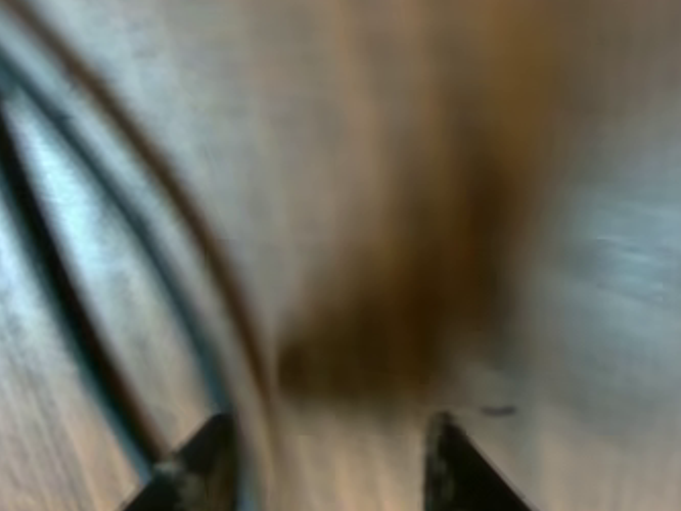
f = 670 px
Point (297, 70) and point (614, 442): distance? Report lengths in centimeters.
Approx. 7.4 cm.
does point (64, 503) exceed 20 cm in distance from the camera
No.
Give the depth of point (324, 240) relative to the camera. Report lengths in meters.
Approx. 0.093 m.
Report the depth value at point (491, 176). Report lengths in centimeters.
Approx. 8.6 cm.
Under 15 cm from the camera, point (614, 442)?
Yes.
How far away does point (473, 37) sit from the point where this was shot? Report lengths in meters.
Approx. 0.079 m.
